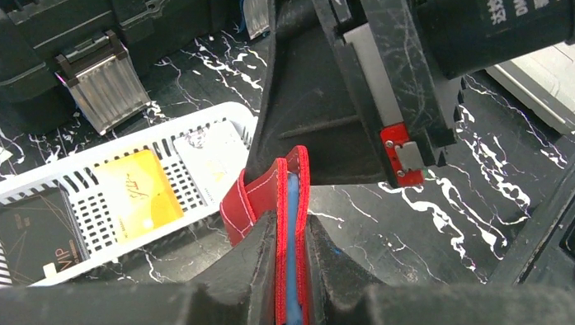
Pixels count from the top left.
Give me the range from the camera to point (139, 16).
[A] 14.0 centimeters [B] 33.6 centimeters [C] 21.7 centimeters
B
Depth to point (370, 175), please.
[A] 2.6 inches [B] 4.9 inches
B
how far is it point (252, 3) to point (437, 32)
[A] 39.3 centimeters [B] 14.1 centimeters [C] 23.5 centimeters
A
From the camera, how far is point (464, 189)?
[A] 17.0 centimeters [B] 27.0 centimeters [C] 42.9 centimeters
C
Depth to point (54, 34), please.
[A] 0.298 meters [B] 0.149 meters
A
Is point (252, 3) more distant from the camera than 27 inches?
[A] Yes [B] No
B
